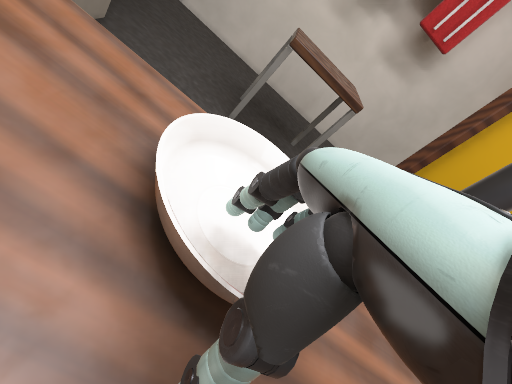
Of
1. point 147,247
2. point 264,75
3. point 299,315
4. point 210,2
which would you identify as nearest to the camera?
point 299,315

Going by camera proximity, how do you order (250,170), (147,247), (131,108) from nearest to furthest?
(147,247) < (131,108) < (250,170)

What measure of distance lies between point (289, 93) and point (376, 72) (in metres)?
0.864

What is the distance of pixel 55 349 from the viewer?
5.00 inches

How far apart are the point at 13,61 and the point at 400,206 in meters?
0.262

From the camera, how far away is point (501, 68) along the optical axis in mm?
2591

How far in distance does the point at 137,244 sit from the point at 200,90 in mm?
1911

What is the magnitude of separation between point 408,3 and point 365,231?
10.265ft

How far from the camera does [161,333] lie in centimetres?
16.0

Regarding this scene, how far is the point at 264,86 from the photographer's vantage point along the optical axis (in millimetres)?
2871

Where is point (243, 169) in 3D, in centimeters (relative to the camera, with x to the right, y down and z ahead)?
(-1.3, -2.3, 28.7)

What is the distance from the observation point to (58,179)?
17.2 cm

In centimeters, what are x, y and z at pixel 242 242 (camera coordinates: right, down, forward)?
(-1.1, 4.2, 23.7)

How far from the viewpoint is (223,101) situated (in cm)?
206.0

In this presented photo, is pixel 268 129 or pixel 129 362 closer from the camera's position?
pixel 129 362

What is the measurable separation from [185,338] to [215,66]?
2457 millimetres

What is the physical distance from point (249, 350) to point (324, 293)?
0.032 m

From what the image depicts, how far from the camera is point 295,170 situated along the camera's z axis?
133 millimetres

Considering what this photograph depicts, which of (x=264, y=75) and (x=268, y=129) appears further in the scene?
(x=268, y=129)

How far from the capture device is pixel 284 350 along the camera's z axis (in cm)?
8.4

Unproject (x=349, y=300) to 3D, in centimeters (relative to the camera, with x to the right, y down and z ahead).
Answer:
(2.5, 2.9, 7.5)

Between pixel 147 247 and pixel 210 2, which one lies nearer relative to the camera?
pixel 147 247

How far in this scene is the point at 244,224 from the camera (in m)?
0.252
